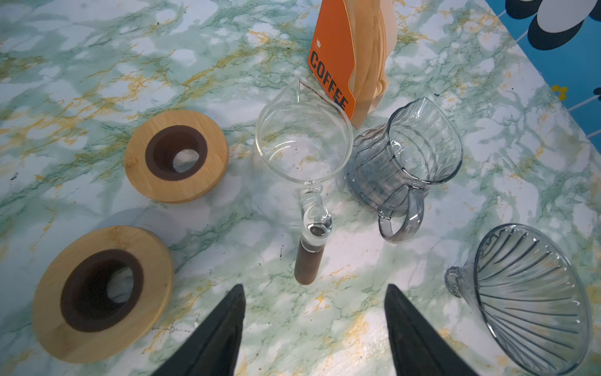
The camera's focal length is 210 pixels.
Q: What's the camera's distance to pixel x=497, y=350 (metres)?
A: It's 0.239 metres away.
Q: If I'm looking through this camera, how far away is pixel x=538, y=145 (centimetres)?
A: 34.3 centimetres.
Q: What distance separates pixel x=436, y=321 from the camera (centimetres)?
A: It's roughly 23.9 centimetres from the lens.
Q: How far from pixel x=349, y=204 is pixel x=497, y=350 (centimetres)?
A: They're about 22.4 centimetres apart.
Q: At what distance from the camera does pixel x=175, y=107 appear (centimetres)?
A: The camera is 26.8 centimetres from pixel x=175, y=107.
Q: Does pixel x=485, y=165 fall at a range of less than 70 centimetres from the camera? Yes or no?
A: yes
